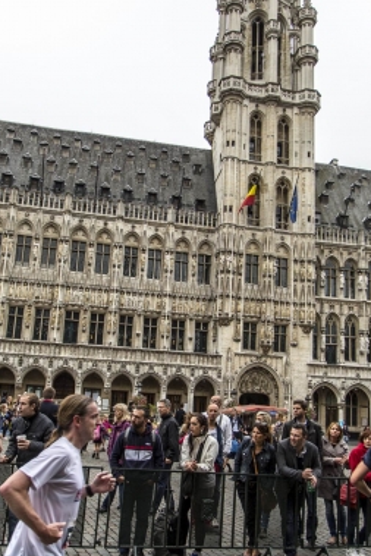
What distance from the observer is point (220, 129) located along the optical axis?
42.2 metres

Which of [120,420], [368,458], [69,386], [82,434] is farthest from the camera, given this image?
[69,386]

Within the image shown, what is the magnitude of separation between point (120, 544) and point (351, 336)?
120 ft

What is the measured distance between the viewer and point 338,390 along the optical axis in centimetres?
3848

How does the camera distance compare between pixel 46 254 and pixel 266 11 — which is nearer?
pixel 46 254

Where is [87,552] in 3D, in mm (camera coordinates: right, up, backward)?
(-1346, -3758, -7529)

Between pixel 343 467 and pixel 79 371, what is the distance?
90.4 feet

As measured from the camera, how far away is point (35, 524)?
289cm

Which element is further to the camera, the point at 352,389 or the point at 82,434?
the point at 352,389

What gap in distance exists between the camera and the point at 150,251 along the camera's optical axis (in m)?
38.7

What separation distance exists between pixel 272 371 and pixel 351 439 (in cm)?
646

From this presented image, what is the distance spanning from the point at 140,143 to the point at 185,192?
6.32 meters

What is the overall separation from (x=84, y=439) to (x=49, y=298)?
112 ft

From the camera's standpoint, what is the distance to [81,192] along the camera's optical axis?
39.7 meters

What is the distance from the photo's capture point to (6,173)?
3898 centimetres

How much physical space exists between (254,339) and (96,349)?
34.9 feet

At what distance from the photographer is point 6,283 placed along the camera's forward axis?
3565cm

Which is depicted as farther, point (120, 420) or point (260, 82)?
point (260, 82)

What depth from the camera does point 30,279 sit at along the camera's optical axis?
36.3m

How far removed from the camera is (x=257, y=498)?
23.4ft

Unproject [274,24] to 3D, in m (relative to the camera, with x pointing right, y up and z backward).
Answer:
(6.72, 19.04, -42.75)

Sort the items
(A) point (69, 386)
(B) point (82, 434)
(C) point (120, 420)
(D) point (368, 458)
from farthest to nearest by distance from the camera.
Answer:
(A) point (69, 386) → (C) point (120, 420) → (D) point (368, 458) → (B) point (82, 434)

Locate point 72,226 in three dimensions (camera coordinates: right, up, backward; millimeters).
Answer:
(-7550, 3413, -37511)
